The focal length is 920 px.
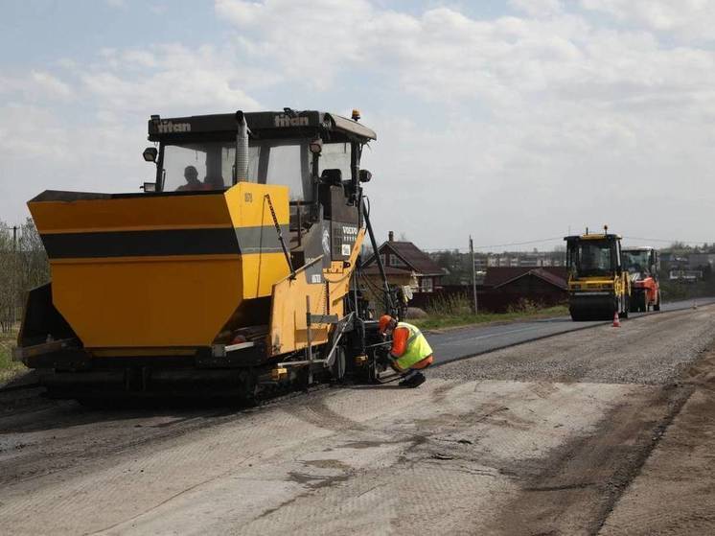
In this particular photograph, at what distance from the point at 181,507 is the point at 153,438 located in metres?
2.66

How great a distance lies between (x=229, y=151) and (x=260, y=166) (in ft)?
1.61

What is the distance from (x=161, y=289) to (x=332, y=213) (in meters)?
2.60

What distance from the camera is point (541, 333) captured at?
23.8 meters

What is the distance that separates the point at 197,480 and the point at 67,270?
153 inches

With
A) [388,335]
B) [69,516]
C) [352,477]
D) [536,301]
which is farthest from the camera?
[536,301]

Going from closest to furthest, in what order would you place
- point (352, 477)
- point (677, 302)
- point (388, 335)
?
point (352, 477), point (388, 335), point (677, 302)

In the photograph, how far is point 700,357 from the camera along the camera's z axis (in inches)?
641

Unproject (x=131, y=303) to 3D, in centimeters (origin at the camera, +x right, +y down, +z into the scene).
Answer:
(-238, 37, 964)

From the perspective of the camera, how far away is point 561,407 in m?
10.5

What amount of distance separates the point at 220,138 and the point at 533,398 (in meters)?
4.97

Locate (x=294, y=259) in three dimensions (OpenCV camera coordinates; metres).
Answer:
(-0.71, -0.10, 10.41)

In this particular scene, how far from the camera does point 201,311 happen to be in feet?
31.1

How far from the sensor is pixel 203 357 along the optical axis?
31.3 ft

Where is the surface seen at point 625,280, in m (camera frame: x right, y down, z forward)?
(9.72, 0.45, 33.22)

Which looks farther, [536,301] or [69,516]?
[536,301]

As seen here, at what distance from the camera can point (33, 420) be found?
32.6ft

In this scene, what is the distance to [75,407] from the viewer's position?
1088 centimetres

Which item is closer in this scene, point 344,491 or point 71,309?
point 344,491

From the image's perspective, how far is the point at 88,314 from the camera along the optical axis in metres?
9.74

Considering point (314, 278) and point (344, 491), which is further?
point (314, 278)

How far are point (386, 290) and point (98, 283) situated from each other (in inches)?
179

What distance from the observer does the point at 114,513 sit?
19.1ft
